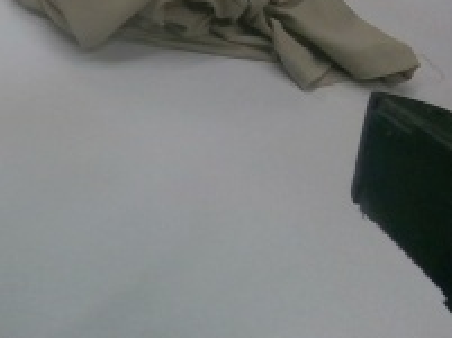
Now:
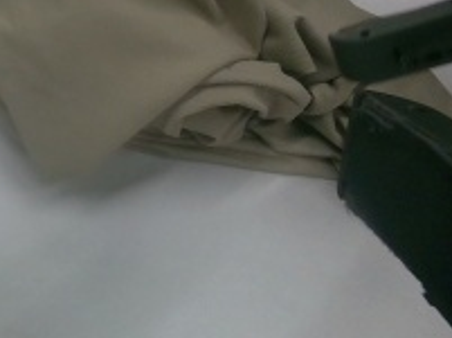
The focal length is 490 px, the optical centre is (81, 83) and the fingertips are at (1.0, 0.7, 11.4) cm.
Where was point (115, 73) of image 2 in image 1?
out of view
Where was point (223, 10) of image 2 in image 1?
out of view
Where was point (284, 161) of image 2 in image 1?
[235, 48]
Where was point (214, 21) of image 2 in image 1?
out of view
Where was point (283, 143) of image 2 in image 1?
[234, 36]
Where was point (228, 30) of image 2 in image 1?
out of view
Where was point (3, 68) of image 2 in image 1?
out of view
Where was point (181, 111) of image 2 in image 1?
[160, 1]
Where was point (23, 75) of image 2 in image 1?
out of view
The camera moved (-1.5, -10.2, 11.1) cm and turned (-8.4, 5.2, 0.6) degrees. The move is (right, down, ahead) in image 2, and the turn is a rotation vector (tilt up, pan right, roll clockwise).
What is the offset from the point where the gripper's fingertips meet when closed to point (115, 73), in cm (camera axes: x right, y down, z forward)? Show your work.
Match in image 1: out of view, so can't triangulate
Depth by eye ≈ 17.5 cm
Right of the camera = (x − centre x) × depth / focal length = (115 − 81) × 17.5 / 490 = 1.2 cm
Down from the camera = (y − centre y) × depth / focal length = (73 − 83) × 17.5 / 490 = -0.4 cm
From the fingertips = (right, down, depth) − fingertips = (1.2, -0.4, 17.5) − (1.0, 0.7, 11.4) = (0.2, -1.1, 6.1) cm
Between the fingers? no
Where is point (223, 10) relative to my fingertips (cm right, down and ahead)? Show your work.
Match in image 1: out of view, so can't triangulate
Depth by eye ≈ 19.1 cm
Right of the camera = (x − centre x) × depth / focal length = (223 − 81) × 19.1 / 490 = 5.5 cm
Down from the camera = (y − centre y) × depth / focal length = (10 − 83) × 19.1 / 490 = -2.8 cm
From the fingertips = (right, down, depth) − fingertips = (5.5, -2.8, 19.1) − (1.0, 0.7, 11.4) = (4.5, -3.5, 7.7) cm
Between the fingers? no
